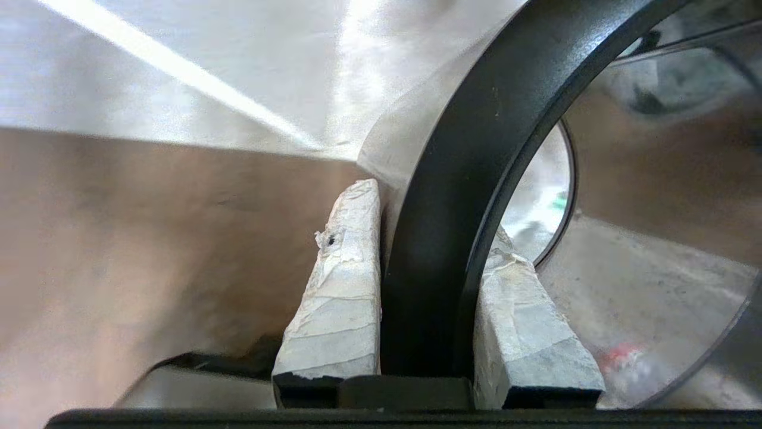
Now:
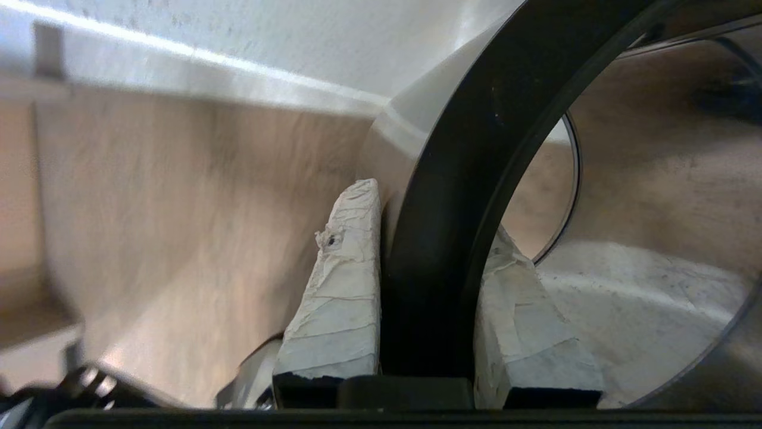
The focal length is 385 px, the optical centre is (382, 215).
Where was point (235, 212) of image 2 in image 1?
[106, 253]
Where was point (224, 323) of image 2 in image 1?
[83, 387]
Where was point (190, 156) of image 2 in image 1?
[50, 196]
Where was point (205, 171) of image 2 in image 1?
[69, 211]
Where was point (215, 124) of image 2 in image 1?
[86, 161]
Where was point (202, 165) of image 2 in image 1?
[65, 205]
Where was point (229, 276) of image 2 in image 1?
[94, 327]
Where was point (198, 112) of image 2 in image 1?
[65, 150]
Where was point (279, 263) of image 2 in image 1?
[159, 304]
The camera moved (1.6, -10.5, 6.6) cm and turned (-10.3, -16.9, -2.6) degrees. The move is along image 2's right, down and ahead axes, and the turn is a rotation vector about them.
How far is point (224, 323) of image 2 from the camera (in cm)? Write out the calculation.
Match in image 1: (83, 387)
Lens distortion: small
Corrected for the turn = (83, 387) rotated by (10.3, 16.9, 2.6) degrees = (240, 281)
Shift in y = 281 - 323 = -42 px
Pixels from centre = 281 - 215 = 66 px
Depth = (focal length × move down - pixels from centre × move ahead) / shift = (385 × (-10.5) - 66 × 6.6) / (-42) = (-4042.5 - 435.6) / (-42) = -4478.1 / (-42) = 106.6 cm
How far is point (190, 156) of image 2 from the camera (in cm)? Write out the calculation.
Match in image 1: (50, 196)
Lens distortion: small
Corrected for the turn = (50, 196) rotated by (10.3, 16.9, 2.6) degrees = (209, 124)
Shift in y = 124 - 156 = -32 px
Pixels from centre = 124 - 215 = -91 px
Depth = (focal length × move down - pixels from centre × move ahead) / shift = (385 × (-10.5) - (-91) × 6.6) / (-32) = (-4042.5 - (-600.6)) / (-32) = -3441.9 / (-32) = 107.6 cm
